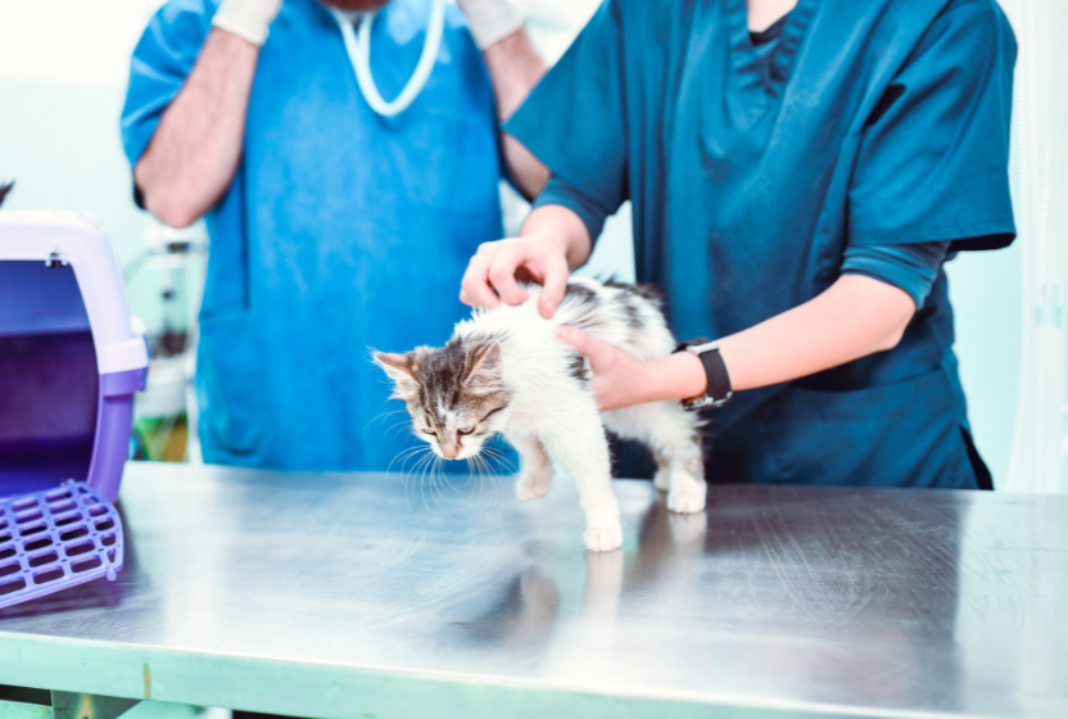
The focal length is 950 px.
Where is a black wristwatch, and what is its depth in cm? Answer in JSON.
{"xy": [711, 374], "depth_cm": 82.5}
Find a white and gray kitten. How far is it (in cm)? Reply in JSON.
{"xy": [551, 398], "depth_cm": 78.8}
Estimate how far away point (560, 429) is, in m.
0.791
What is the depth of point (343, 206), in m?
1.141
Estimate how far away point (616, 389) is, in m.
0.810
